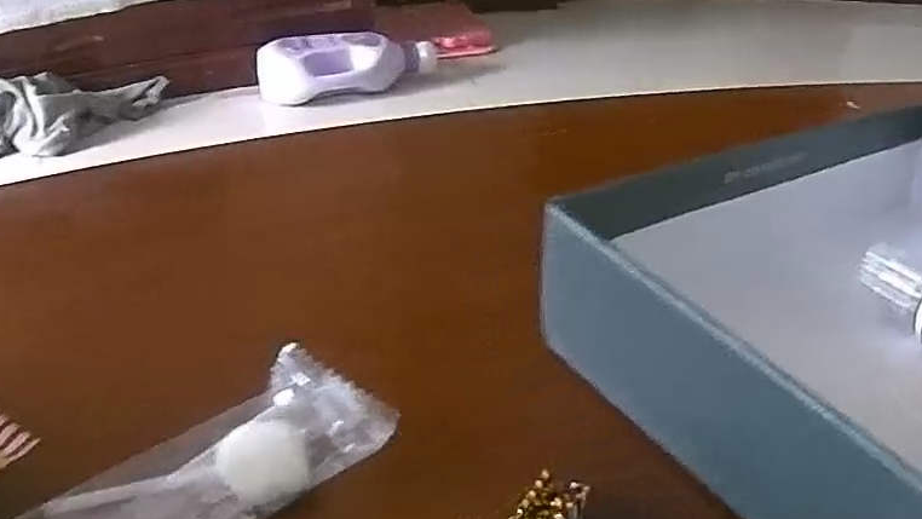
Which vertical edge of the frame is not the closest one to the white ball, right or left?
right
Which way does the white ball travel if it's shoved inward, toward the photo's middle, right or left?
right
